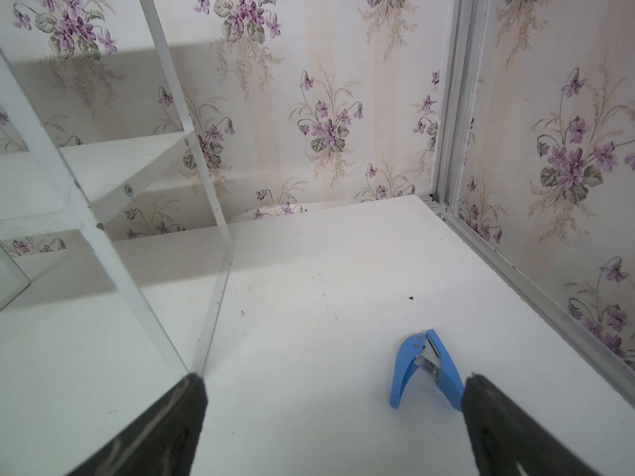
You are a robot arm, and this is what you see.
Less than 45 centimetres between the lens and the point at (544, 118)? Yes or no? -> yes
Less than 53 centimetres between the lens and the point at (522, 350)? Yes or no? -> yes
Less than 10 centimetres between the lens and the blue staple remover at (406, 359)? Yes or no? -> no
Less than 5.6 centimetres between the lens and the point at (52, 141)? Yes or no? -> no
